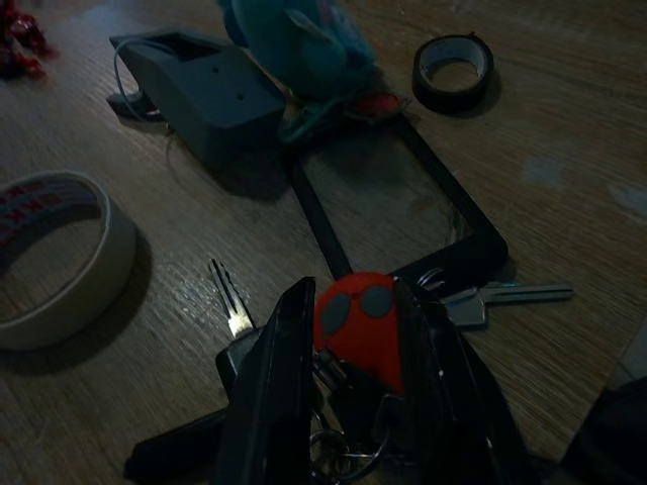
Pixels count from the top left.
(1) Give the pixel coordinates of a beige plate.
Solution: Not visible.
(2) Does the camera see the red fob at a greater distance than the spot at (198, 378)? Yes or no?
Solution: No.
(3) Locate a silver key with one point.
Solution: (505, 295)
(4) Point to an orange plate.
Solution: Not in frame.
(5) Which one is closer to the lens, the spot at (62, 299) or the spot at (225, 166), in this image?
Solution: spot at (62, 299)
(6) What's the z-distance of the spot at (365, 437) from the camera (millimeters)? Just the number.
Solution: 129
